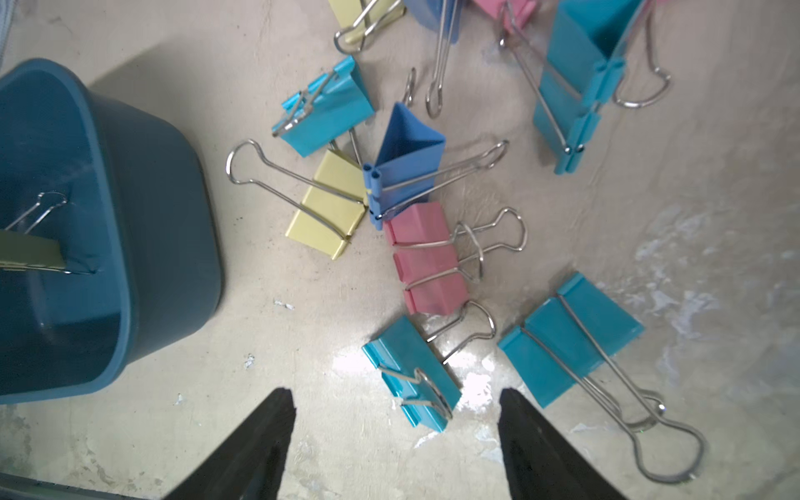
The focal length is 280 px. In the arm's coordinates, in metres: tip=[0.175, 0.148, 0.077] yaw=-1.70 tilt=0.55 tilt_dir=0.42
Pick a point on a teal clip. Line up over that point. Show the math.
Teal clip: at (411, 373)
Going straight down, the gripper lands at: (429, 348)
Offset right in the picture ≈ -0.007 m
Offset up in the picture ≈ -0.008 m
Picture right, in the arm's axes = (cos(yaw), sin(yaw)) = (cos(-1.70), sin(-1.70)) = (-0.129, -0.992)
Picture up, in the arm's axes = (-sin(yaw), cos(yaw)) = (0.992, -0.129)
Move = offset right × picture right + offset up × picture up = -0.007 × (-0.129, -0.992) + (-0.008) × (0.992, -0.129) = (-0.007, 0.008) m
Goal = tip + move = (0.175, 0.148) + (-0.007, 0.008) = (0.168, 0.156) m
Length of the move = √((-0.007)² + 0.008²) = 0.011 m
Already lined up (within 0.02 m)? 0.011 < 0.02, so yes
